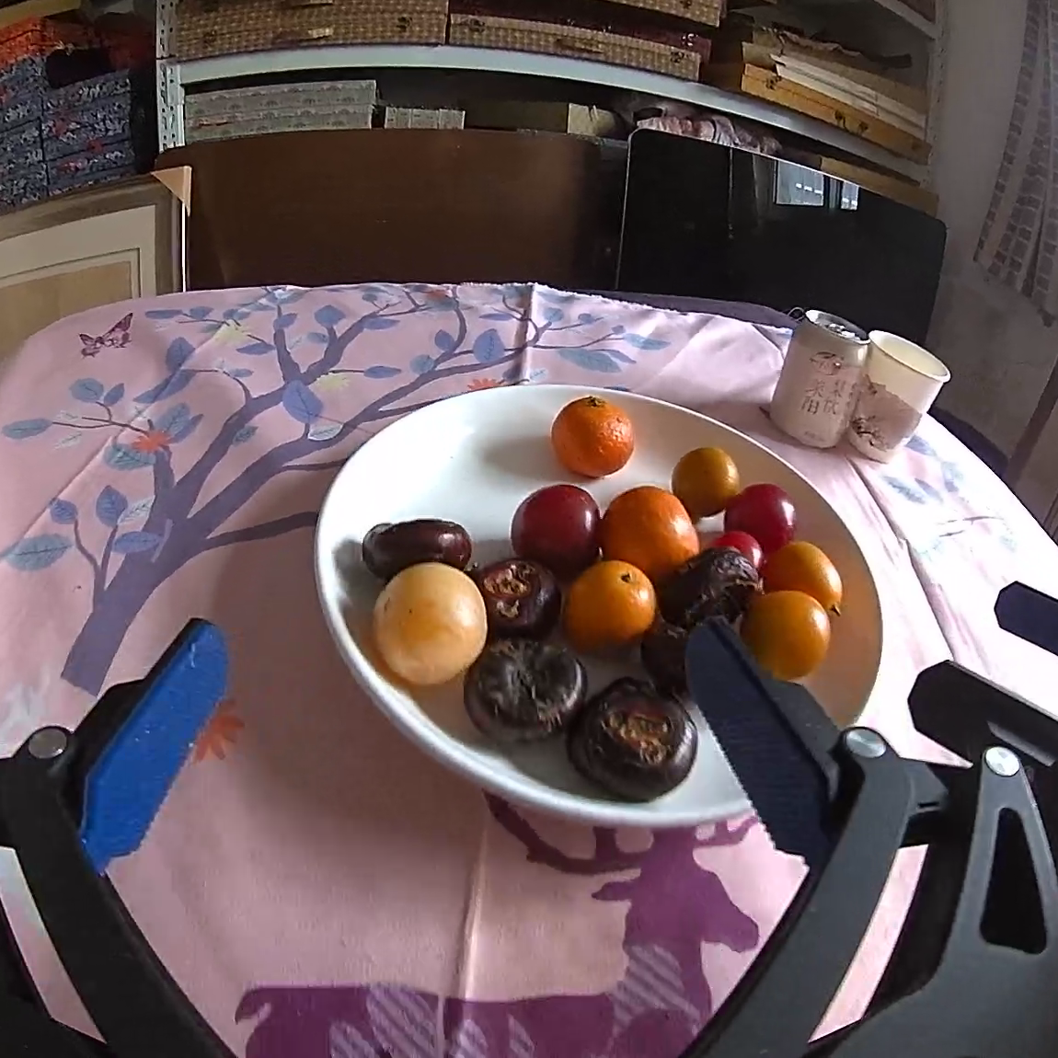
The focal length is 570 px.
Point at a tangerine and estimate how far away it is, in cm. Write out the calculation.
Position in the image: (593, 438)
Edges: (549, 437), (635, 437)
Span in pixels = 635 − 549 = 86 px
Physical span ≈ 4.7 cm
Distance from the camera = focal length × physical span / span in pixels = 570 × 4.7 / 86 = 31.2 cm
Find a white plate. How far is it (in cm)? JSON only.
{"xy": [437, 424], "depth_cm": 29.9}
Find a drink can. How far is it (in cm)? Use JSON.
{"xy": [823, 378], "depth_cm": 33.2}
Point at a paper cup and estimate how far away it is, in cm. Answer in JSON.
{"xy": [897, 396], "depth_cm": 31.4}
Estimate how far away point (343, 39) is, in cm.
82.2
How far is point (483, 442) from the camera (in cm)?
30.8
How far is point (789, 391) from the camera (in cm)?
36.0
